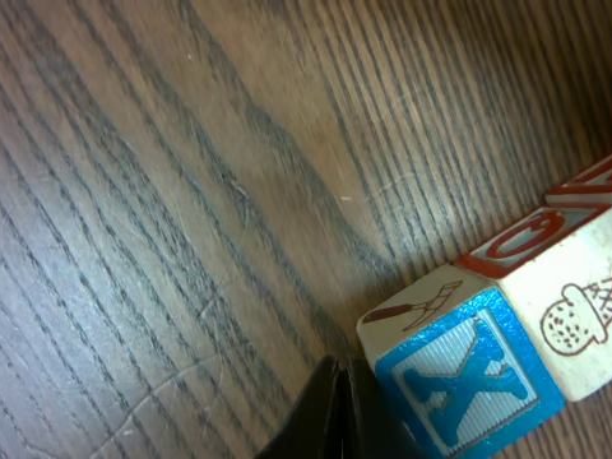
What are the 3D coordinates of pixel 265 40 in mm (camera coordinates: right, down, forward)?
(-10, -48, 106)

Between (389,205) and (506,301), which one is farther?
(389,205)

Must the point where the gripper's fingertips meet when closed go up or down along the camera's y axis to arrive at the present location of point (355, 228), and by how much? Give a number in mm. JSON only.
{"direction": "up", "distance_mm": 35}

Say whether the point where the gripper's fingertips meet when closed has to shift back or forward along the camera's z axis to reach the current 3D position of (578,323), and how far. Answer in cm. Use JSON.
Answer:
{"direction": "back", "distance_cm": 1.7}

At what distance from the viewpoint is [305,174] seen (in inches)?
4.24

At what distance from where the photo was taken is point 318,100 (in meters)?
0.106

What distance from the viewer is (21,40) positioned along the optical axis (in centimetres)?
10.9

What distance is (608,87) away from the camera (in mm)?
102

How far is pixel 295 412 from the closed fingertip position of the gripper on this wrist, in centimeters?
2.9

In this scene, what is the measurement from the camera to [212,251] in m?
0.110

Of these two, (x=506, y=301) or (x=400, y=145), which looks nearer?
(x=506, y=301)

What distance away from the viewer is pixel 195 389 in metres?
0.113

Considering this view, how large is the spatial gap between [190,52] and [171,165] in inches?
1.14

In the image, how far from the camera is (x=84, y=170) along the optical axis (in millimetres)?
111

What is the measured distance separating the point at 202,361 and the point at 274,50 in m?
0.083

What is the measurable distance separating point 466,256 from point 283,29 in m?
0.075

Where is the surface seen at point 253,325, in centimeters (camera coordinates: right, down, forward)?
(-1.4, 2.5, 11.1)

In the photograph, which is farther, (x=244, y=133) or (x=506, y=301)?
(x=244, y=133)

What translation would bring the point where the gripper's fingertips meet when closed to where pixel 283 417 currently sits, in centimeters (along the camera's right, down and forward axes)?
(-1.4, 1.6, 1.8)

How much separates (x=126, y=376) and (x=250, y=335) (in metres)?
0.035

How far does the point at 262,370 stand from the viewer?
11.2 cm

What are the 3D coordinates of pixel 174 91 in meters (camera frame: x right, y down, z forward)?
(-0.033, -0.035, 0.108)

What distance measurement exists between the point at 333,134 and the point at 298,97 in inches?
0.51

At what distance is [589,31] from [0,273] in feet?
0.546

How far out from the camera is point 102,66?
109mm
